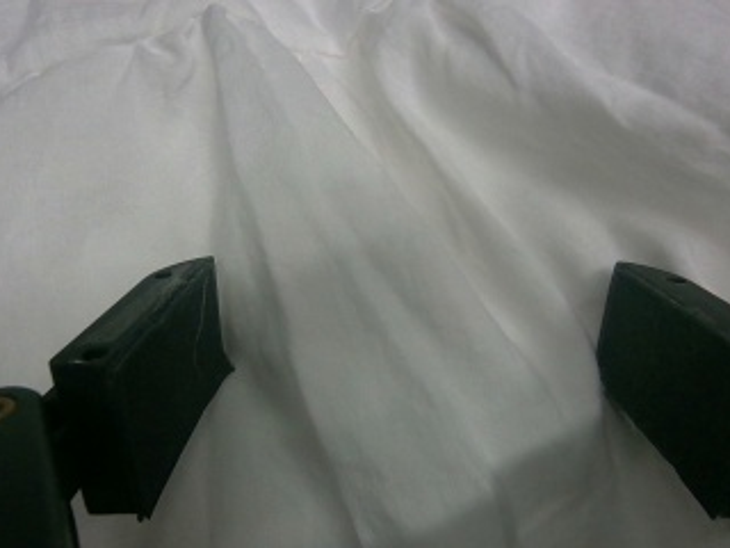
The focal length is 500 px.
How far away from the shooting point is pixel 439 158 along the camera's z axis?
0.139m

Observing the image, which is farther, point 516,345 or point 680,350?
point 516,345

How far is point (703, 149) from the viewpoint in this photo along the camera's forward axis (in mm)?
133

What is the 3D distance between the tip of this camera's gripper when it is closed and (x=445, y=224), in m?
0.025

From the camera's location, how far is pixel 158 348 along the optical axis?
0.079 m

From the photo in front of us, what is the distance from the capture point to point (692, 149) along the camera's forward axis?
0.438ft

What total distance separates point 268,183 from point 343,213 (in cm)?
3.3

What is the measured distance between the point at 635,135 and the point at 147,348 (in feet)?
0.440

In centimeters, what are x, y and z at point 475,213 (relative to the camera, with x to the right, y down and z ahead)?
(2.8, -1.5, 12.6)

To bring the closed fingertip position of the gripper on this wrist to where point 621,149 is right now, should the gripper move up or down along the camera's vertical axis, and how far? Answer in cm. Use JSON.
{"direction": "up", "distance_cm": 3.7}

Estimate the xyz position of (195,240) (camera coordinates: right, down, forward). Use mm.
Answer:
(-50, -10, 147)

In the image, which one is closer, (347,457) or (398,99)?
(347,457)

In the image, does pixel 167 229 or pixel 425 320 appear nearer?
pixel 425 320

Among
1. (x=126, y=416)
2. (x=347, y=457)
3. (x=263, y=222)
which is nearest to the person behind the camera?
(x=126, y=416)

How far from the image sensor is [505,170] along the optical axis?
0.149 meters

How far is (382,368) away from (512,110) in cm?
9.5

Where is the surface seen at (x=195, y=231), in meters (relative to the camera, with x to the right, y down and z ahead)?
(-0.051, -0.013, 0.150)

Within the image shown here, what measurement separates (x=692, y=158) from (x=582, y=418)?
3.33 inches

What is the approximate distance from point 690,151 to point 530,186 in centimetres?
4.2

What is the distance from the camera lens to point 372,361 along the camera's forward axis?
0.101 meters

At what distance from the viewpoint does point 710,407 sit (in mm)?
73

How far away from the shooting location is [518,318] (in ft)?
0.357

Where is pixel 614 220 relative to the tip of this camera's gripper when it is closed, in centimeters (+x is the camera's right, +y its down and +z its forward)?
(4.9, -1.5, 0.5)

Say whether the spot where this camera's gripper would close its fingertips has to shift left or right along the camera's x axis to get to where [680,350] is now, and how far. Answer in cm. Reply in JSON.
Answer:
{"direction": "right", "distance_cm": 4.0}

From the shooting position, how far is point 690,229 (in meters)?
0.119

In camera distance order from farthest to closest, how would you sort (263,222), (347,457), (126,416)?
(263,222) → (347,457) → (126,416)
